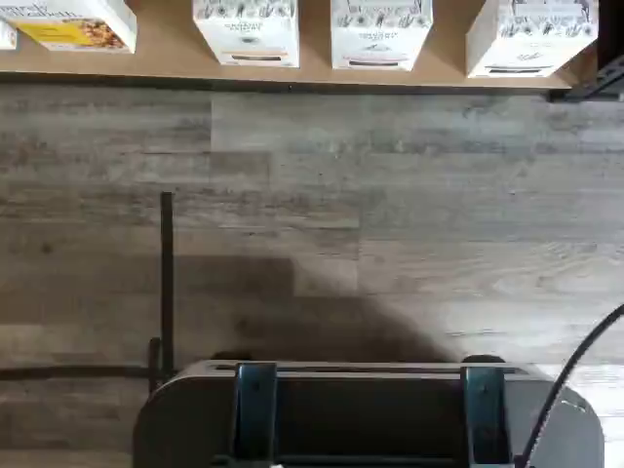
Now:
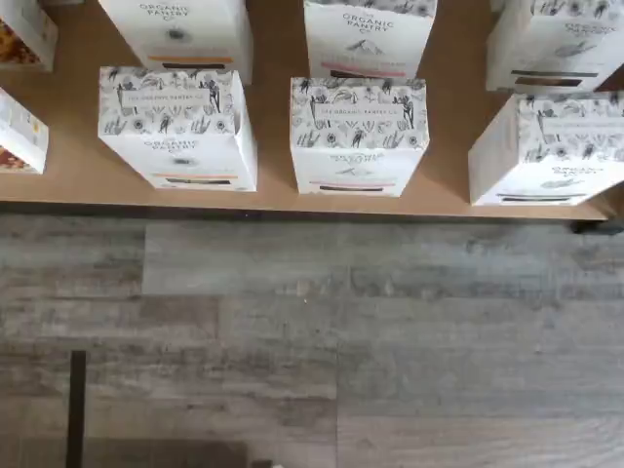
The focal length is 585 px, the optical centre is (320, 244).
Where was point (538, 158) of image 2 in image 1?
[511, 35]
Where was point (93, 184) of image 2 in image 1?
[173, 61]
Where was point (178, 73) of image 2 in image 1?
out of view
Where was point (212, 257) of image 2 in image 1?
[263, 122]
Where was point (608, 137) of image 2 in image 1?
[562, 19]
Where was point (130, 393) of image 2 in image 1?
[206, 223]
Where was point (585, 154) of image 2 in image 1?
[544, 31]
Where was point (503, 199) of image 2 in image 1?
[490, 71]
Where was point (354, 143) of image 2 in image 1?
[377, 24]
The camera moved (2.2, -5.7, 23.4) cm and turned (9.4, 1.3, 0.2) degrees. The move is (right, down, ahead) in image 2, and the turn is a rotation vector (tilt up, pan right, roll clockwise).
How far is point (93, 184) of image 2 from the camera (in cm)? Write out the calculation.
Match in image 1: (173, 61)
Lens distortion: small
Without the rotation = (173, 61) rotated by (-9.4, -1.3, -0.2) degrees = (164, 162)
Disparity in x = 164 - 93 = 71 px
Pixels from centre = 164 - 320 = -156 px
Depth = (focal length * move right - pixels from centre * move ahead) / disparity = (585 * 2.2 - (-156) * 23.4) / 71 = (1287 - (-3650.4)) / 71 = 4937.4 / 71 = 69.5 cm
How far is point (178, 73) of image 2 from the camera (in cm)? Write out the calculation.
Match in image 1: out of view, so can't triangulate
Depth by eye ~ 51.6 cm
